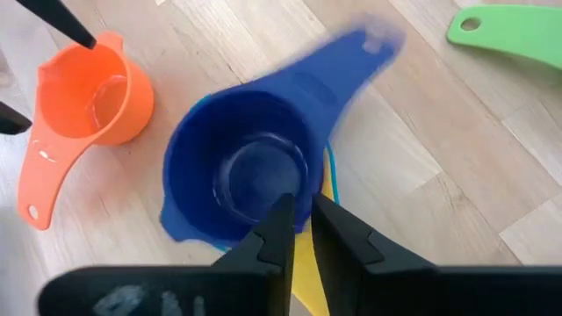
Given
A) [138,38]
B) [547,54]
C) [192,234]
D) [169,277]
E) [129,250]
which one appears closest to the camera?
[169,277]

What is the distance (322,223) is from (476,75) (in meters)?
0.171

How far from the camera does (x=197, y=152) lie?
152 mm

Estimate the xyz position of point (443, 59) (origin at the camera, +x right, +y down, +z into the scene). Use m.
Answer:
(0.110, -0.067, 0.193)

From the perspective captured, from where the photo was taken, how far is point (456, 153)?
7.18 inches

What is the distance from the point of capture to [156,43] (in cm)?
23.5

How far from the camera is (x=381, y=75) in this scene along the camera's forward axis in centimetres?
19.9

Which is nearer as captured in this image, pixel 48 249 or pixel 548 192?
pixel 548 192

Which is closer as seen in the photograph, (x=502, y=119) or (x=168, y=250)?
(x=502, y=119)

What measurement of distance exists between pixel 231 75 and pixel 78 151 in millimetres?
116

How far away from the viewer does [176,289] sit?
35mm

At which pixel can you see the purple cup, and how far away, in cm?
(241, 172), 16.8 cm

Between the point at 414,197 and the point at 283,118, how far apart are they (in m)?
0.102

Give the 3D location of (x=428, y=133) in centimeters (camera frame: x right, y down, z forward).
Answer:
(9.7, -1.5, 18.7)

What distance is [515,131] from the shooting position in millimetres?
178

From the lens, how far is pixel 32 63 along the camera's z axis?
255mm

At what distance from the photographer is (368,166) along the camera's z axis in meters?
0.191

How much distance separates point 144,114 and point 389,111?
0.174m
